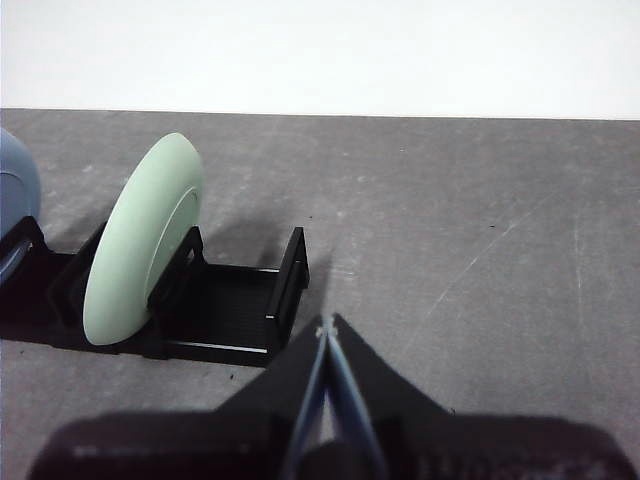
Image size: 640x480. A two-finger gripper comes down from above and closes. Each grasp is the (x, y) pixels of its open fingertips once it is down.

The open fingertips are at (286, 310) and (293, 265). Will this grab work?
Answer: No

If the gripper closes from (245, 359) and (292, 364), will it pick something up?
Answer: No

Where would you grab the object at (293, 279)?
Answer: [[268, 287], [309, 290]]

